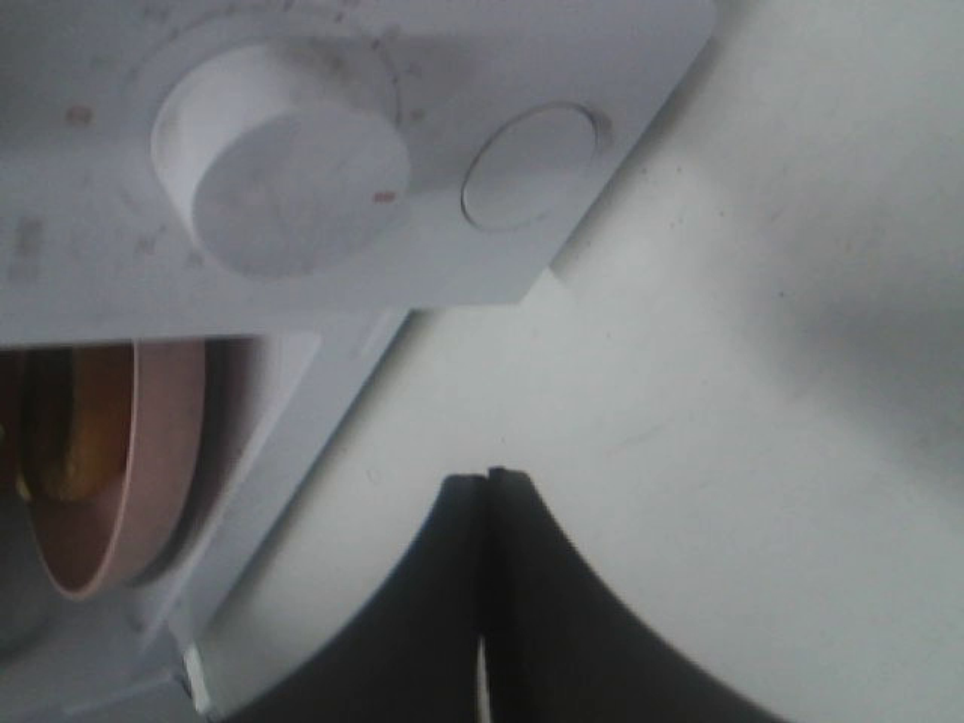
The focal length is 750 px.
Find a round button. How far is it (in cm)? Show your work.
Pixel: (530, 164)
Opposite edges: (475, 223), (585, 113)
Span in pixels = √((585 - 475)² + (223 - 113)²) = 156 px
True span ≈ 3.4 cm
Depth = focal length × true span / span in pixels = 750 × 3.4 / 156 = 16.3 cm
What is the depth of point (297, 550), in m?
0.348
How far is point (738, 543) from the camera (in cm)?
18.5
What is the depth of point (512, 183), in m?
0.170
